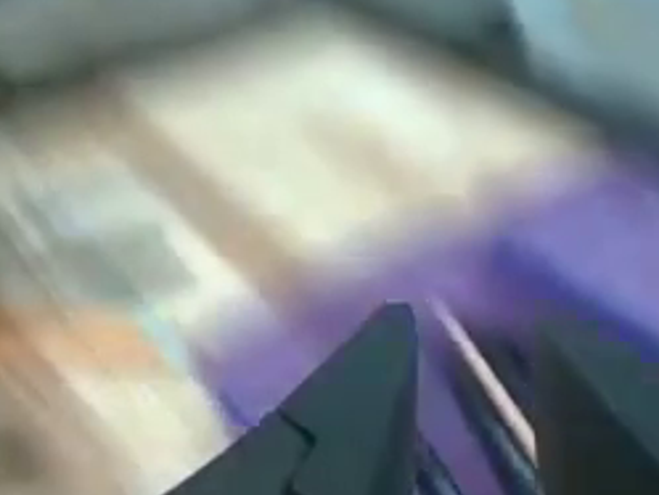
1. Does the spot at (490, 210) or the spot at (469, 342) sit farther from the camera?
the spot at (490, 210)
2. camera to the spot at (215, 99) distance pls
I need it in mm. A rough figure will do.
approximately 595 mm
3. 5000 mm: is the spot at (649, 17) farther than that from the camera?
no
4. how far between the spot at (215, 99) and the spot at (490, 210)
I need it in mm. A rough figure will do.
approximately 231 mm
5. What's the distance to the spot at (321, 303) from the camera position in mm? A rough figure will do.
approximately 406 mm
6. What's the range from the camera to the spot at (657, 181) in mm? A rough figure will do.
approximately 452 mm
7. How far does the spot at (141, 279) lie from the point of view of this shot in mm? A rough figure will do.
approximately 440 mm
